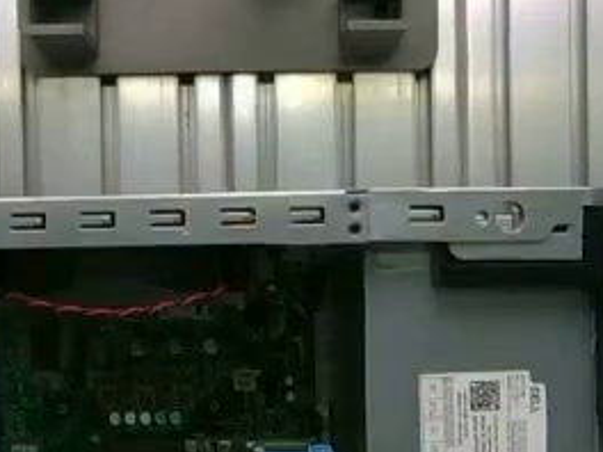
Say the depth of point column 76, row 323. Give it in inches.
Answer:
Close to 17.2 in.
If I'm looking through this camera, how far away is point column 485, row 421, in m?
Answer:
Its depth is about 0.302 m.
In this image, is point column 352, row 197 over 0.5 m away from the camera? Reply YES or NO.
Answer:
NO
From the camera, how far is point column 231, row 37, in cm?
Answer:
It's about 46.0 cm away.
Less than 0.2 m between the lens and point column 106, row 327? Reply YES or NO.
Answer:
NO
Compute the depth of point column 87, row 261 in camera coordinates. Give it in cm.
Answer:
Roughly 29.7 cm.
